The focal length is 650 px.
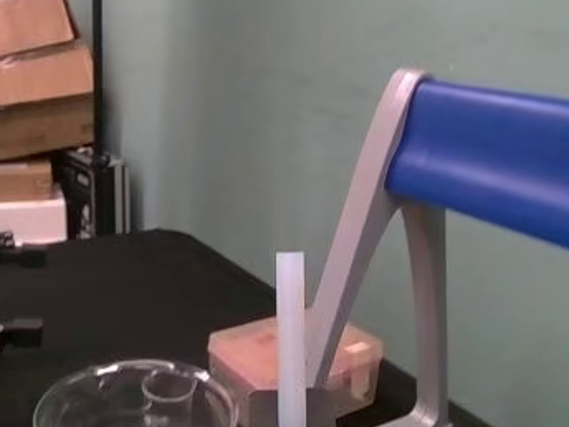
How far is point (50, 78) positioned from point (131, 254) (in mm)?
1147

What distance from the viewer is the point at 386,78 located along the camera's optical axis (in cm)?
95.5

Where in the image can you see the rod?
(291, 335)

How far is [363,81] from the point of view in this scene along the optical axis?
997mm

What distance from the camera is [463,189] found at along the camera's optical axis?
0.35m

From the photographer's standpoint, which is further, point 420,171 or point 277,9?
point 277,9

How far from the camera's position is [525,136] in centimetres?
32.9

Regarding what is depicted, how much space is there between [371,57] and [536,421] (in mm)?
540

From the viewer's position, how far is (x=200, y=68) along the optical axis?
1432 millimetres

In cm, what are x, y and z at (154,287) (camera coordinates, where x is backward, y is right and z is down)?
(-74.1, -14.8, 8.3)

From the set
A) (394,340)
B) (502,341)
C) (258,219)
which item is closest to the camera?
(502,341)

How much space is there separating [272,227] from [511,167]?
0.95 metres

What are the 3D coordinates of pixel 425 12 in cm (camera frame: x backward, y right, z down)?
(-87.3, 19.0, -27.1)

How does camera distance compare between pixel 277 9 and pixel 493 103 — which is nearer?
pixel 493 103

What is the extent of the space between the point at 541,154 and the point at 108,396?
0.25 meters

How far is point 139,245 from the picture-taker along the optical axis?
86.4cm

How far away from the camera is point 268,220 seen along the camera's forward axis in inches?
50.34

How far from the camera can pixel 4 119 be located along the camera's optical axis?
5.863 feet
